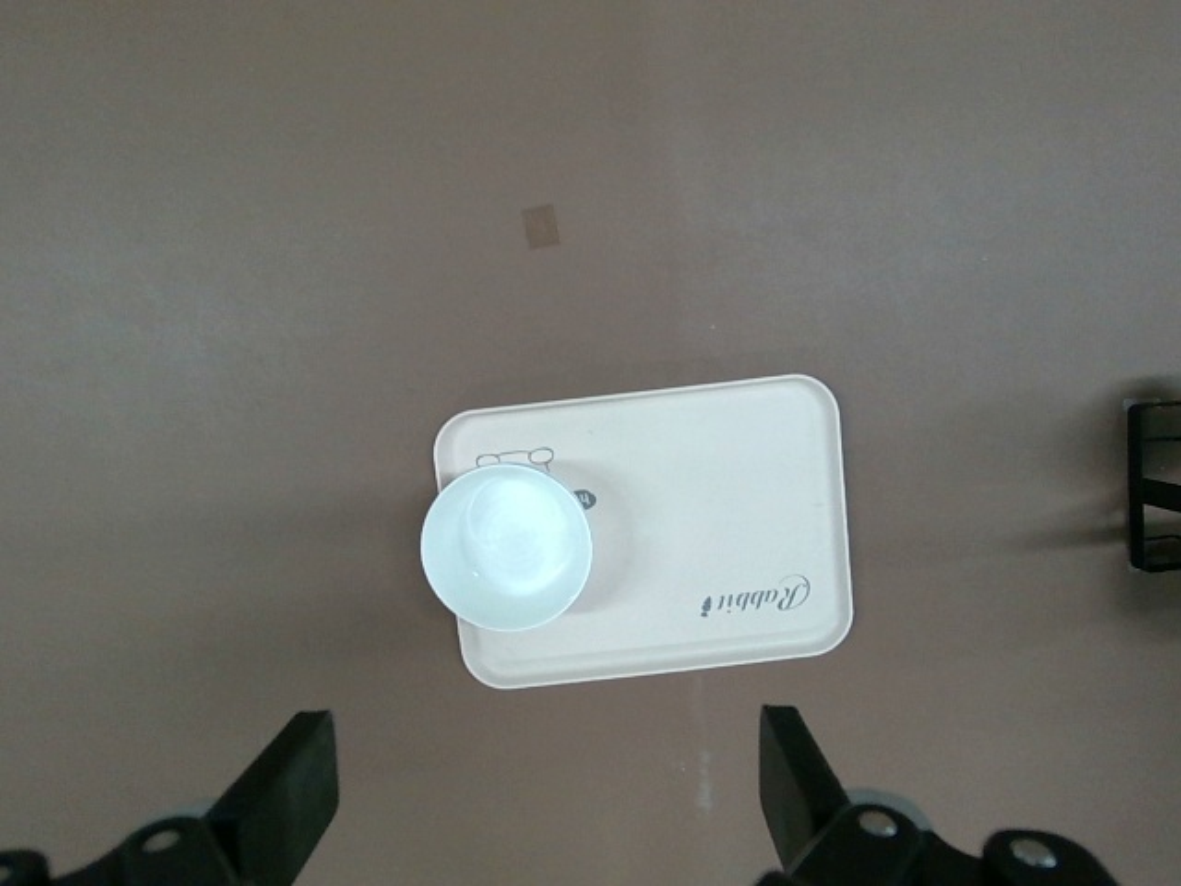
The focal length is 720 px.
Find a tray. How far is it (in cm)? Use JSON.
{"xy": [707, 488], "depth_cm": 54.7}
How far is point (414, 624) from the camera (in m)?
0.560
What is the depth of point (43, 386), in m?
0.540
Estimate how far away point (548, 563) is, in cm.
53.4
